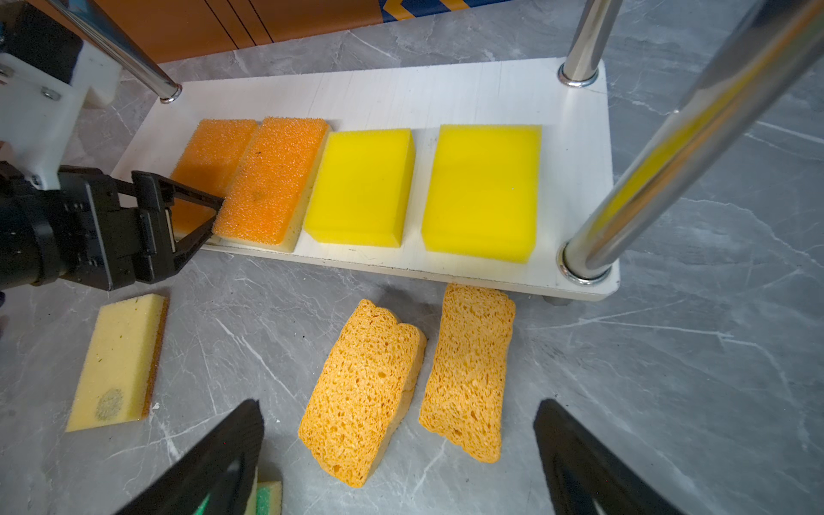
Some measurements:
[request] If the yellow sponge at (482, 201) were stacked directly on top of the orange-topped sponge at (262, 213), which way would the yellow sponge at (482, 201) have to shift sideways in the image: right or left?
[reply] left
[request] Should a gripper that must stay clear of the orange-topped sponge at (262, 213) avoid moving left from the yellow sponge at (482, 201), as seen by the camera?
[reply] yes
